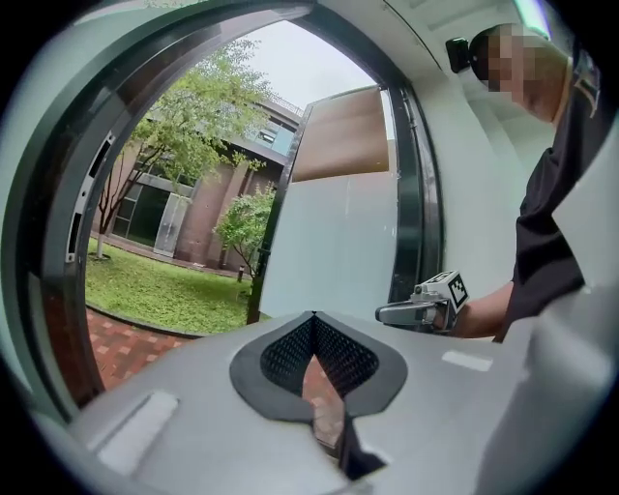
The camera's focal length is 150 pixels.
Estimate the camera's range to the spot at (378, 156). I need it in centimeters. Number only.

59.2

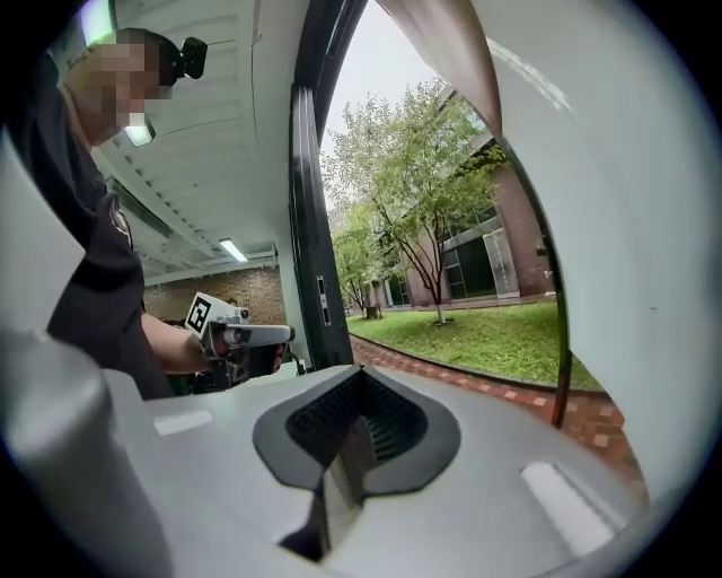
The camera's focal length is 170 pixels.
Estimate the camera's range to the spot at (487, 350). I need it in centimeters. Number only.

201.5

